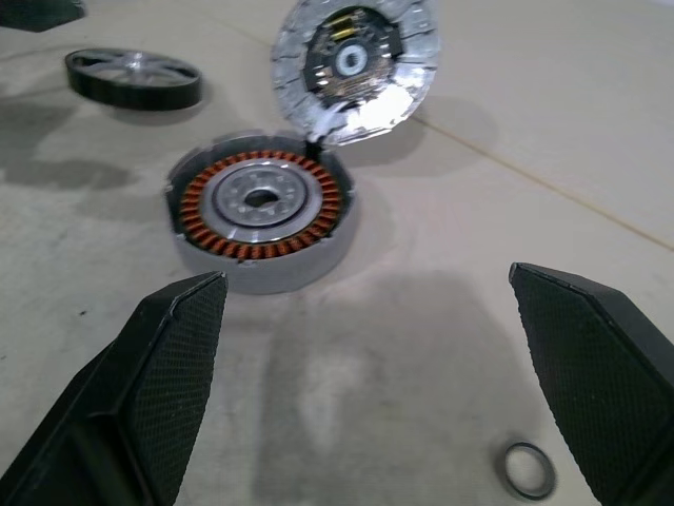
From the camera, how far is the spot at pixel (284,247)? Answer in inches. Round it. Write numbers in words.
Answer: Seven inches
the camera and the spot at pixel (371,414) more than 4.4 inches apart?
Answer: Yep
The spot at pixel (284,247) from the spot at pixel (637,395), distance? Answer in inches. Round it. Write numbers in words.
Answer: Six inches
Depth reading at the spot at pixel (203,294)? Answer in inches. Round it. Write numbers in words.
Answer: Three inches
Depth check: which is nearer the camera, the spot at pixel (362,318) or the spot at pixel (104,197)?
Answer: The spot at pixel (362,318)
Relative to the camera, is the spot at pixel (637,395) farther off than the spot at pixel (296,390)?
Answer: Nope
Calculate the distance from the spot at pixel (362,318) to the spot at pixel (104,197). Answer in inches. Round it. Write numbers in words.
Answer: Six inches
